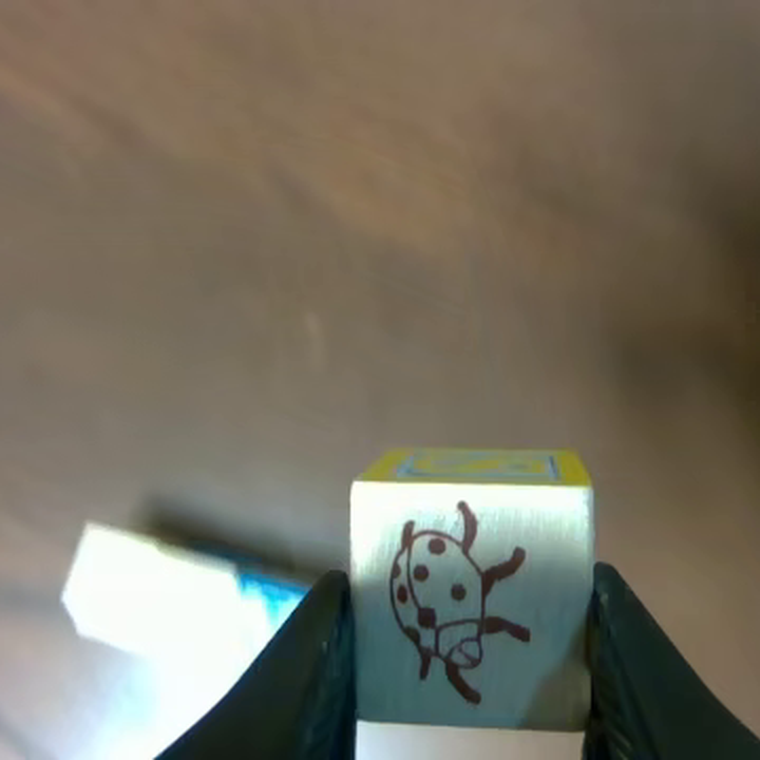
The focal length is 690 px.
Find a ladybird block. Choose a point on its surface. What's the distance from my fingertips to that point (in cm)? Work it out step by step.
Where the fingertips would meet: at (456, 628), depth: about 9.5 cm
Ladybird block: at (469, 602), depth: about 8.4 cm
Forward = object depth - fingertip depth = 8.4 - 9.5 = -1.1 cm
Right of the fingertips: about 0.2 cm
Down from the fingertips: about -0.7 cm
Distance = sqrt(forward^2 + right^2 + down^2) = sqrt((-1.1)^2 + 0.2^2 + (-0.7)^2) = 1.3 cm
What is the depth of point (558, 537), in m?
0.084
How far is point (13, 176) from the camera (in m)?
0.320
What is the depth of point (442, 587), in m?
0.085
